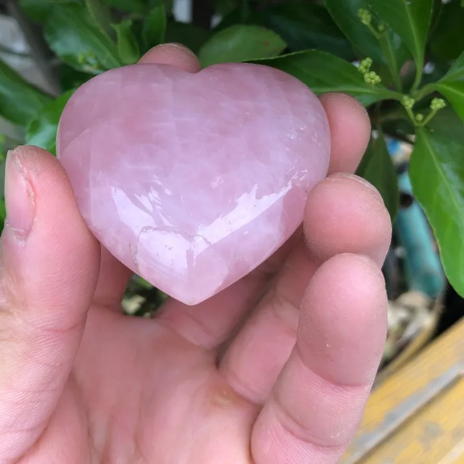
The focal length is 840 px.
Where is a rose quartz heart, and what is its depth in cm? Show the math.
Position in the image: (192, 167)
Endpoints: (68, 174), (328, 160)
Size in the image = sqrt((328 - 68)^2 + (174 - 160)^2) = 260 px
Real size: about 6.6 cm
Distance from the camera = focal length * real size / size in the image = 840 * 6.6 / 260 = 21.3 cm
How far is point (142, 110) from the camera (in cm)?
21.2
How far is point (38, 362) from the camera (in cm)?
21.2
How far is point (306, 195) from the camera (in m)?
0.217
